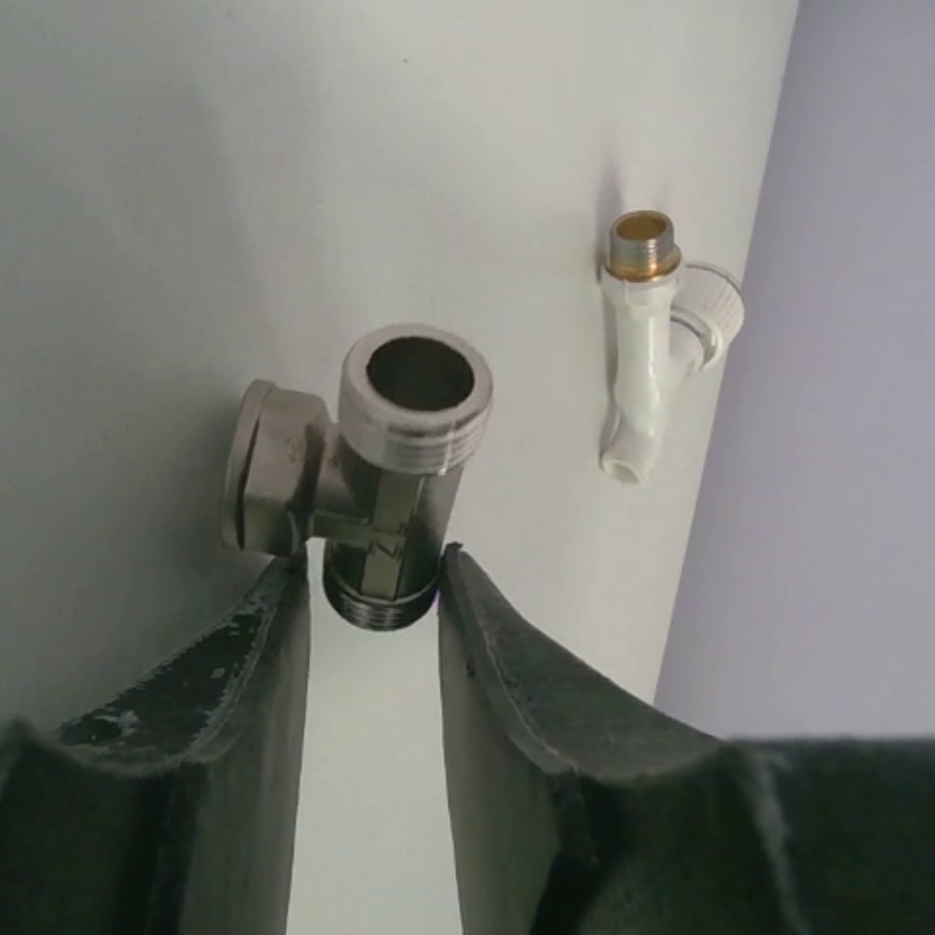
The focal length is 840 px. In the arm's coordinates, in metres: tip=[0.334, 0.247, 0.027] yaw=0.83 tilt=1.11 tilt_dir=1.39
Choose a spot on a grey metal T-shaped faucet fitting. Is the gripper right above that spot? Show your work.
Grey metal T-shaped faucet fitting: pixel (380, 468)
Where the gripper would land: (299, 540)
Gap right in the picture ≈ -0.021 m (measured parallel to the ground, though from here the point appears right of the landing spot)
Gap up in the picture ≈ 0.029 m
Picture right, in the arm's axes = (cos(yaw), sin(yaw)) = (cos(0.83), sin(0.83)) = (0.675, 0.738)
Picture up, in the arm's axes = (-sin(yaw), cos(yaw)) = (-0.738, 0.675)
Move = gap right · picture right + gap up · picture up = -0.021 · (0.675, 0.738) + 0.029 · (-0.738, 0.675) = (-0.036, 0.004) m
Target = tip + move = (0.334, 0.247) + (-0.036, 0.004) = (0.298, 0.251) m
Distance to move = √((-0.036)² + 0.004²) = 0.036 m
Lined up (within 0.02 m)? 0.036 ≥ 0.02, so no
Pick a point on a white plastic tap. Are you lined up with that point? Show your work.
White plastic tap: pixel (653, 341)
Where the gripper would land: (299, 540)
Gap right in the picture ≈ 0.188 m
Gap up in the picture ≈ 0.000 m
Picture right, in the arm's axes = (cos(yaw), sin(yaw)) = (cos(0.83), sin(0.83)) = (0.675, 0.738)
Picture up, in the arm's axes = (-sin(yaw), cos(yaw)) = (-0.738, 0.675)
Move = gap right · picture right + gap up · picture up = 0.188 · (0.675, 0.738) + 0.000 · (-0.738, 0.675) = (0.127, 0.139) m
Target = tip + move = (0.334, 0.247) + (0.127, 0.139) = (0.461, 0.386) m
Distance to move = √(0.127² + 0.139²) = 0.188 m
Lined up (within 0.02 m)? 0.188 ≥ 0.02, so no
